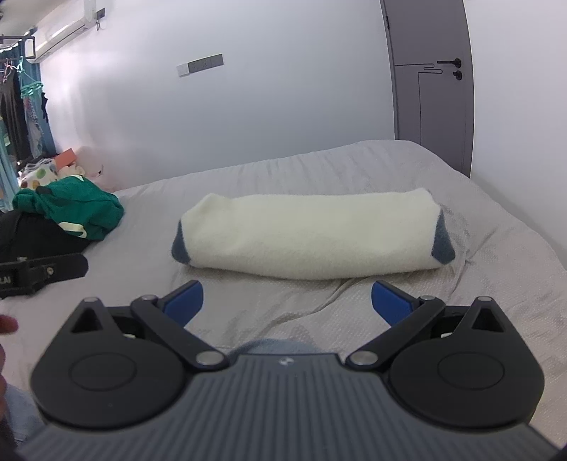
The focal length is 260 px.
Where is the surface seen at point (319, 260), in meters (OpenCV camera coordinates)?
(0.055, 0.075, 0.470)

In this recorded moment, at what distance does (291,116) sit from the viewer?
1.92 m

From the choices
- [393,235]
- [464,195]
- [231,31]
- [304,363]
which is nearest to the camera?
[304,363]

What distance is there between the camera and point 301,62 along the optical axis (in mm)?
1738

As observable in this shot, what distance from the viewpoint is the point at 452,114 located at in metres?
1.22

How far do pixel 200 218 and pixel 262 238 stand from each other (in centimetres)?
16.3

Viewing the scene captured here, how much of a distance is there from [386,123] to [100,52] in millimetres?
2444

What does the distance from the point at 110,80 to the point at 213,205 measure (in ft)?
6.12

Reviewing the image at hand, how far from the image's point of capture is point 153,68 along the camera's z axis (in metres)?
1.56

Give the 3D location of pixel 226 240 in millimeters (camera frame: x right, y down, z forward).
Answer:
(-126, 44, 532)

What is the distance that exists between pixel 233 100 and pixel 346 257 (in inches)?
68.58

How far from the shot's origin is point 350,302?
42.5 centimetres

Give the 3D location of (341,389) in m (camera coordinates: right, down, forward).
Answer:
(0.011, 0.036, 0.046)

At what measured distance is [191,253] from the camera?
1.743 feet

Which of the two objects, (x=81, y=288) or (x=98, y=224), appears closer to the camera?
(x=81, y=288)

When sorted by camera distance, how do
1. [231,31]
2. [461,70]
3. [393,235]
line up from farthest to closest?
[231,31]
[461,70]
[393,235]

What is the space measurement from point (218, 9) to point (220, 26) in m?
0.16

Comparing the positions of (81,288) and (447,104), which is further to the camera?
(447,104)

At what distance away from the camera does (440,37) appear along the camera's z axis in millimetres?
1055

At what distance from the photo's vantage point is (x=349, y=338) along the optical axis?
36.4 cm

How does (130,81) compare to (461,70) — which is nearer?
(461,70)

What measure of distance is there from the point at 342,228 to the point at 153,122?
187.1 centimetres

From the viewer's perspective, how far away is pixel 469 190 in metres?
0.63
